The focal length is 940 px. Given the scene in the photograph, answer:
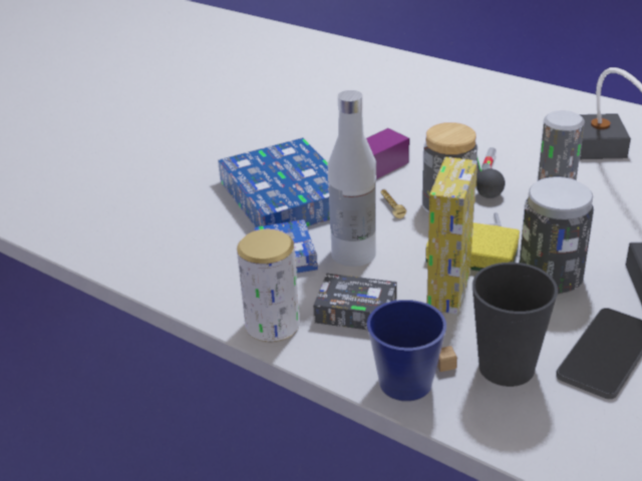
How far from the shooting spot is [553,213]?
43.10 inches

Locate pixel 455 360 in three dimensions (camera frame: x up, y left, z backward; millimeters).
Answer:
(-133, -150, -1048)

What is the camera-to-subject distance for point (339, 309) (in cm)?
111.0

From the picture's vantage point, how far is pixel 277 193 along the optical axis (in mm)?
1306

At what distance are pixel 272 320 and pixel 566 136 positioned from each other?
0.469 m

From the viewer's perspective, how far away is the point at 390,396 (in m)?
1.022

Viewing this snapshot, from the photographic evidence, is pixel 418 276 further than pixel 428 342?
Yes

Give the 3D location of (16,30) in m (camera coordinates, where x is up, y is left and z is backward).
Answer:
(0.441, 0.638, -1.957)

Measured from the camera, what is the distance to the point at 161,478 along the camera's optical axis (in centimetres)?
198.2

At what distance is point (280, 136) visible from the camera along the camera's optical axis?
1.525m

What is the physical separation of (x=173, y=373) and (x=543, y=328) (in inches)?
55.65

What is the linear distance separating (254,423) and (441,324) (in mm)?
1183

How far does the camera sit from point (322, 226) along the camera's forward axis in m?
1.304

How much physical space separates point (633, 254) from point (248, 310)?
479 mm

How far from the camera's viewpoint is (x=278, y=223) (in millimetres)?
1266

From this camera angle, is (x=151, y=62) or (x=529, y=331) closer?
(x=529, y=331)

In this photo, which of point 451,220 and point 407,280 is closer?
point 451,220
